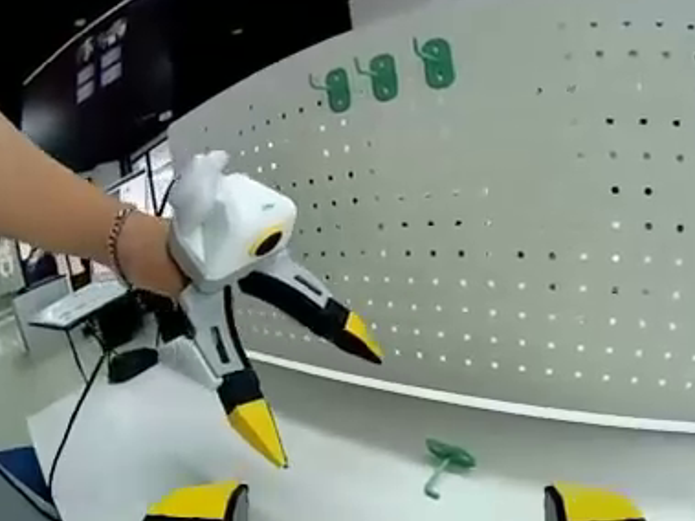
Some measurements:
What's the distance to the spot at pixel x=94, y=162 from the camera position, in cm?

Estimated at 73.9 cm.

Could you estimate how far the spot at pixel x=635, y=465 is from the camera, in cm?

About 20.8 cm from the camera.

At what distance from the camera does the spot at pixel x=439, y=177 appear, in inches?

Depth: 12.4 in.

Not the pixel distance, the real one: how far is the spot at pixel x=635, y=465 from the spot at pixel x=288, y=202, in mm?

Somewhere around 329 mm.

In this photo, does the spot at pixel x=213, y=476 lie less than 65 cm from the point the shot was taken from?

yes

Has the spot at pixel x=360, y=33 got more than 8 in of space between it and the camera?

yes

